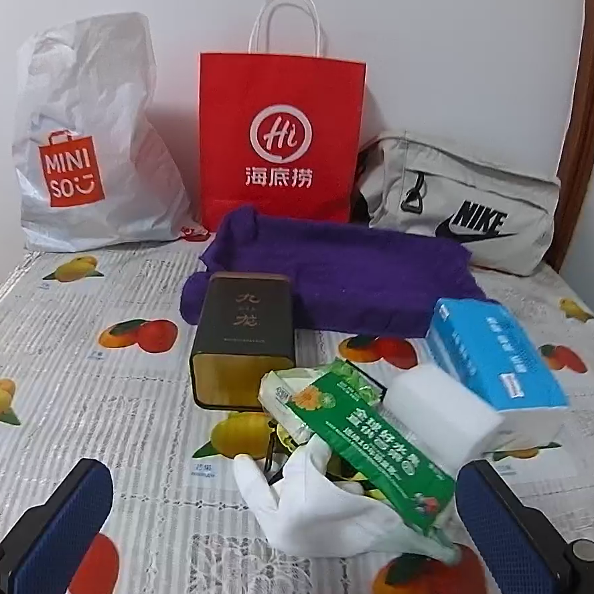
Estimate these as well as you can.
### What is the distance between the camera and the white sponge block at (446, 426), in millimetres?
Maybe 261 mm.

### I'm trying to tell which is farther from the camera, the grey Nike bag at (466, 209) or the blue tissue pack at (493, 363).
It's the grey Nike bag.

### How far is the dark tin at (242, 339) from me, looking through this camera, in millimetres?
Looks like 311 mm.

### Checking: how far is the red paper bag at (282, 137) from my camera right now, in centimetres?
Close to 52.0 cm.

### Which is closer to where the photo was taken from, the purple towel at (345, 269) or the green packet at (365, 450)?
That would be the green packet.

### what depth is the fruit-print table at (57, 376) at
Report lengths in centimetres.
The fruit-print table at (57, 376) sits about 34.5 cm away.

